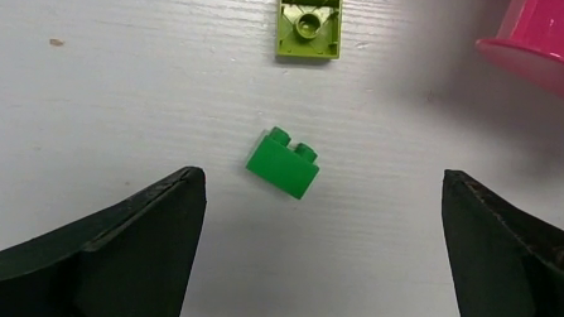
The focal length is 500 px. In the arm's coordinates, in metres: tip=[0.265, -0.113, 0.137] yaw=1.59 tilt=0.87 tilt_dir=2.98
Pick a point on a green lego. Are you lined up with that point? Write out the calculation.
Green lego: at (285, 167)
Spot straight below the gripper: (288, 152)
Error right in the picture ~ -0.001 m
Error up in the picture ~ -0.008 m
Picture right, in the arm's axes = (cos(yaw), sin(yaw)) = (cos(1.59), sin(1.59)) = (-0.019, 1.000)
Picture up, in the arm's axes = (-sin(yaw), cos(yaw)) = (-1.000, -0.019)
Move = error right * picture right + error up * picture up = -0.001 * (-0.019, 1.000) + (-0.008) * (-1.000, -0.019) = (0.008, -0.001) m
Target = tip + move = (0.265, -0.113) + (0.008, -0.001) = (0.273, -0.114) m
Length of the move = sqrt(0.008**2 + (-0.001)**2) = 0.008 m
Lined up (within 0.02 m)? 0.008 < 0.02, so yes
